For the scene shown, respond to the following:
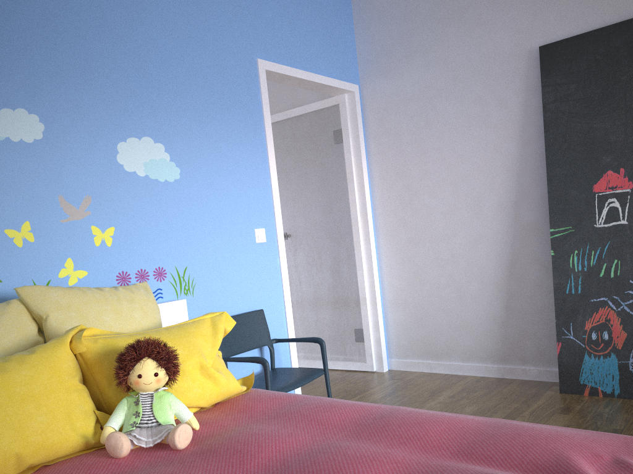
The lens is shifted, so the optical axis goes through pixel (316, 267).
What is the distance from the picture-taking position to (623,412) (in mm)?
2733

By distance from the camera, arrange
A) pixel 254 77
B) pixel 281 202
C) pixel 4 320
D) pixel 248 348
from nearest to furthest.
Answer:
pixel 4 320
pixel 248 348
pixel 254 77
pixel 281 202

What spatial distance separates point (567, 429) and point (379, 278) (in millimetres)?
2658

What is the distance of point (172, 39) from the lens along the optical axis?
277cm

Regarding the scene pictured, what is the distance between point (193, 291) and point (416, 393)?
1568 mm

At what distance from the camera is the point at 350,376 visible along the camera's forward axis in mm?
4041

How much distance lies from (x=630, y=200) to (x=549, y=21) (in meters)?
1.16

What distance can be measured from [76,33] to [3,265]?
1.06 m

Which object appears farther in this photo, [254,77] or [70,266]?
[254,77]

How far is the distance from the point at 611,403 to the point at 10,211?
9.82 ft

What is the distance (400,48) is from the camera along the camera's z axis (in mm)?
3806

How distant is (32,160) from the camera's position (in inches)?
86.9

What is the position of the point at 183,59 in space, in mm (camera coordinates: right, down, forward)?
(-686, -1070, 2817)

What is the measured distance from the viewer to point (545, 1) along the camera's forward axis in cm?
319

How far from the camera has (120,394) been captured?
1.75 m

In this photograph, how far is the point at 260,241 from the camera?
316cm

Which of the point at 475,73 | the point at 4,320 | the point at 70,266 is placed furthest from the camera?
the point at 475,73

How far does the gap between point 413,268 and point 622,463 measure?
273 cm

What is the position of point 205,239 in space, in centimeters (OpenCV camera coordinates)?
(-58, -15, 286)

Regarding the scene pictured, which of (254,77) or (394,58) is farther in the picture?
(394,58)

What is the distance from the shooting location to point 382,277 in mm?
4094

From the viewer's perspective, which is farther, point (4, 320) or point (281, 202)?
point (281, 202)

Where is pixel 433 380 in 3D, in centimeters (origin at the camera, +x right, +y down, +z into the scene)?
(79, 77, 370)
